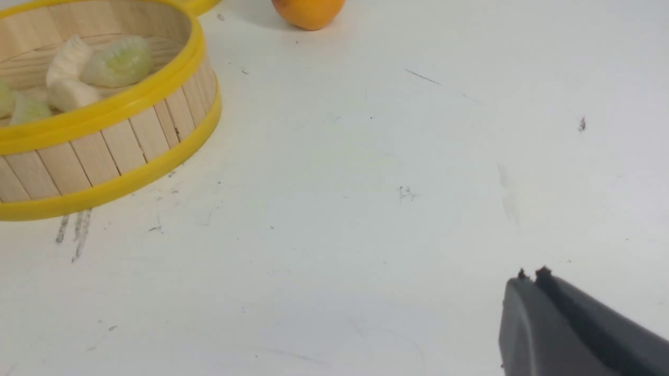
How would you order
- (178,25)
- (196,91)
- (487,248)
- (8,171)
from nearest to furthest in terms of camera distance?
(487,248), (8,171), (196,91), (178,25)

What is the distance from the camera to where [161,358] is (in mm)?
240

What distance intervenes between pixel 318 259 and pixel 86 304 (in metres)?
0.130

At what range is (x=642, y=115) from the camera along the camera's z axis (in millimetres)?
356

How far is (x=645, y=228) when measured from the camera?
276mm

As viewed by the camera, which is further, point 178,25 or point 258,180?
point 178,25

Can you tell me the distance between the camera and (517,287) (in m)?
0.101

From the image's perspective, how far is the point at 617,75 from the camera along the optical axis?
0.400 m

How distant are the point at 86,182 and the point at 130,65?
0.117 metres

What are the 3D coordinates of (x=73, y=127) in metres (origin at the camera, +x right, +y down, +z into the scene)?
(-0.155, -0.036, 0.292)

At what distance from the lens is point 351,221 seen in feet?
0.984

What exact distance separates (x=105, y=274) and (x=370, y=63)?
28.9 centimetres

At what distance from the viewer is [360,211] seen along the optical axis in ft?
1.004

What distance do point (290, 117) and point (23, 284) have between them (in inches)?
8.41

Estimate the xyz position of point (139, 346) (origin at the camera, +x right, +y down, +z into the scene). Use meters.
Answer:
(-0.099, 0.080, 0.246)

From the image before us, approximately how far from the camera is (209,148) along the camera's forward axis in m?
0.369

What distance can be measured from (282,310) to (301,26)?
34.1 cm

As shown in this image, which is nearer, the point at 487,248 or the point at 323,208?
the point at 487,248

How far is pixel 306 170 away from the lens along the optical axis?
1.118 ft

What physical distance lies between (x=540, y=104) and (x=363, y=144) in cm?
14.7

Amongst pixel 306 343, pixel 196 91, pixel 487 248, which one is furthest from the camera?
pixel 196 91

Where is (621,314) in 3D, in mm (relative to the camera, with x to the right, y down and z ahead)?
(141, 62, 233)
